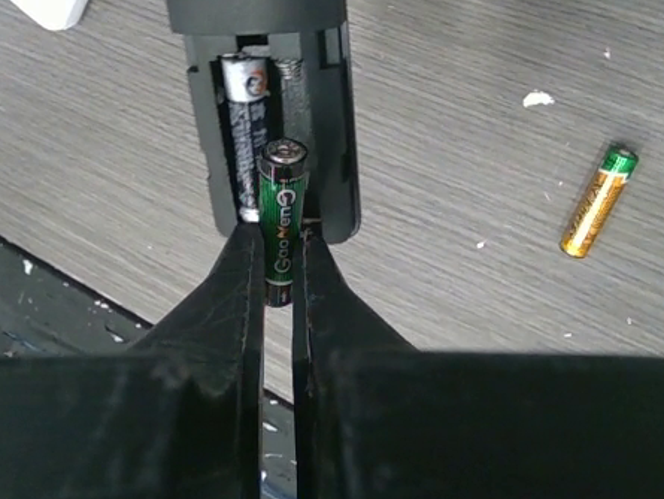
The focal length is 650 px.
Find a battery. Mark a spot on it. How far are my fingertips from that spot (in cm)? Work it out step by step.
Where the fingertips would meet: pixel (282, 241), depth ~ 14.9 cm
Battery: pixel (619, 162), depth ~ 21.9 cm
Forward = object depth - fingertip depth = 21.9 - 14.9 = 7.0 cm
Right of the fingertips ~ 11.3 cm
Down from the fingertips ~ -1.9 cm
Distance = sqrt(forward**2 + right**2 + down**2) = sqrt(7.0**2 + 11.3**2 + (-1.9)**2) = 13.4 cm
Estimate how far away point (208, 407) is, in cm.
4.3
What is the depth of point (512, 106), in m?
0.236
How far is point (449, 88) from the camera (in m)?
0.243
